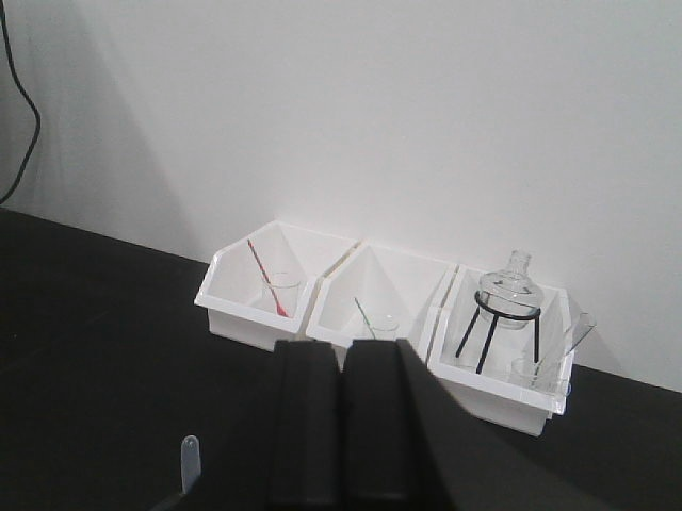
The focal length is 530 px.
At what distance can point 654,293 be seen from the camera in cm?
73.5

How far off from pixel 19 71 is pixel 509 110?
868 mm

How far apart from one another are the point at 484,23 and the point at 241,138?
16.14 inches

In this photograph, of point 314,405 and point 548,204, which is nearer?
point 314,405

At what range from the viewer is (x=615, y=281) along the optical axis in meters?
0.75

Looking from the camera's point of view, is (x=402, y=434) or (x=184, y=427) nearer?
(x=402, y=434)

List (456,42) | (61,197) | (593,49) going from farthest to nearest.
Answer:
(61,197), (456,42), (593,49)

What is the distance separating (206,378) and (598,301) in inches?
21.77

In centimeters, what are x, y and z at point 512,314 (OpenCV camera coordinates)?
(20.5, 9.0, 63.2)

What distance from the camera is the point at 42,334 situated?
26.84 inches

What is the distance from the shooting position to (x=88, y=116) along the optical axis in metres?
0.95

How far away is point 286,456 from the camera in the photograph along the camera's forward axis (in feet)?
0.26

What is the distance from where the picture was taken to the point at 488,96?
0.73 metres

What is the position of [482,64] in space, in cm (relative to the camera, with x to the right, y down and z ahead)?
(19.3, -24.0, 72.3)

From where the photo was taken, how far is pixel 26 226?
40.03 inches

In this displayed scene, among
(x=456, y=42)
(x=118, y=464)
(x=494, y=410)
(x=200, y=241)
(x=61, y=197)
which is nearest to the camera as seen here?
(x=118, y=464)

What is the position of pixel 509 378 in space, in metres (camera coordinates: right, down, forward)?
(0.219, 0.180, 0.686)

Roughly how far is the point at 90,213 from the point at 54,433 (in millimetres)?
589

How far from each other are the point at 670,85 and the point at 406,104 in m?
0.33

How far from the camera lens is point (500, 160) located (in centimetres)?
75.0

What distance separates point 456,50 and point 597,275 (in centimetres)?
37.3

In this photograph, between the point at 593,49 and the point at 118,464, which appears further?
the point at 593,49

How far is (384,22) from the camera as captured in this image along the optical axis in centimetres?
74.8
